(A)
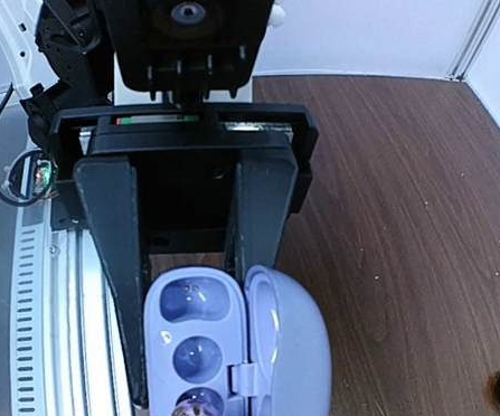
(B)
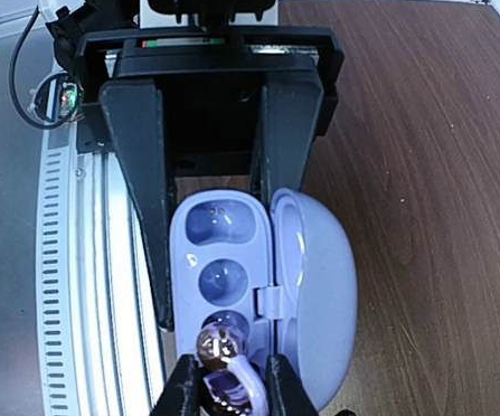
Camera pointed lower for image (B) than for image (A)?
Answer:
Yes.
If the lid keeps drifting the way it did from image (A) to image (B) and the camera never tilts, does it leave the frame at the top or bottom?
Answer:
Top.
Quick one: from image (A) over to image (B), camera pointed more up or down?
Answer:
Down.
